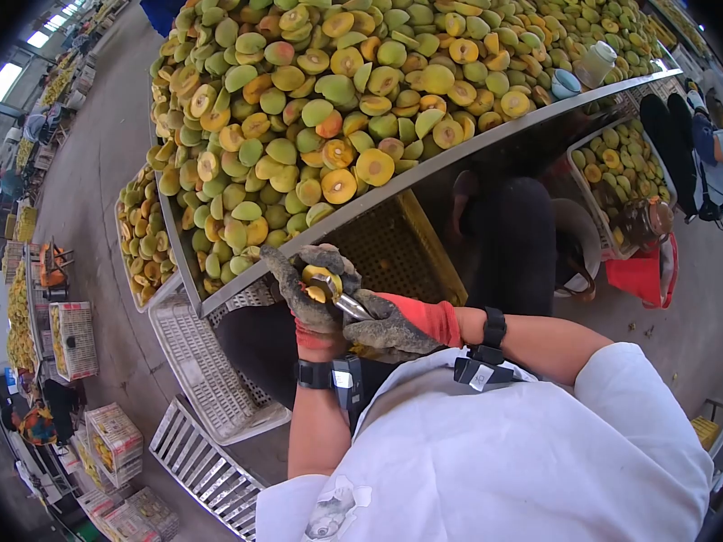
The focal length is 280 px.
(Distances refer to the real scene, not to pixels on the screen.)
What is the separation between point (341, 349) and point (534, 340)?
24.0cm

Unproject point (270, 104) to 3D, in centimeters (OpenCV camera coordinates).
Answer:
(-16.8, -31.2, 42.9)

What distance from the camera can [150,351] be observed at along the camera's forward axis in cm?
106.6

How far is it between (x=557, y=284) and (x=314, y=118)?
759 millimetres

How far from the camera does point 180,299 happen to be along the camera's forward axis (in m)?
0.848

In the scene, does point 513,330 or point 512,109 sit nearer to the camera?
point 513,330

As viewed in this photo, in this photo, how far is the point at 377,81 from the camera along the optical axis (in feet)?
1.323

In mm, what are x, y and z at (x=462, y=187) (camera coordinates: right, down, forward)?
(332, -278, 852)

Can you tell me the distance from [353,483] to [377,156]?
1.465 feet

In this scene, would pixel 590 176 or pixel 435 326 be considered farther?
pixel 590 176

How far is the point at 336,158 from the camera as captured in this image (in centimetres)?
45.8

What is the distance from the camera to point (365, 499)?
17.8cm

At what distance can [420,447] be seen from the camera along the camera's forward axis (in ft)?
0.709

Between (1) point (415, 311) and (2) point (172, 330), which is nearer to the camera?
(1) point (415, 311)

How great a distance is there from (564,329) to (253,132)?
0.581 meters

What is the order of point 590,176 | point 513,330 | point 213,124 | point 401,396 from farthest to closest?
point 590,176 > point 213,124 > point 401,396 > point 513,330

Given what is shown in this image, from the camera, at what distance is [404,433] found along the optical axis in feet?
0.805

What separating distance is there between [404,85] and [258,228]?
39.9 centimetres

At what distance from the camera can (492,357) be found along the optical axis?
0.279 meters

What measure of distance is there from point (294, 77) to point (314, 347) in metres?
0.444

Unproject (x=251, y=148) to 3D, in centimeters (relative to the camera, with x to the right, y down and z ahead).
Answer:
(-20.3, -22.7, 44.8)

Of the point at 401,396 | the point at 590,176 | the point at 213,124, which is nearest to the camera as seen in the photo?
the point at 401,396

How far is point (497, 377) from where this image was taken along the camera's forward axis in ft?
0.912
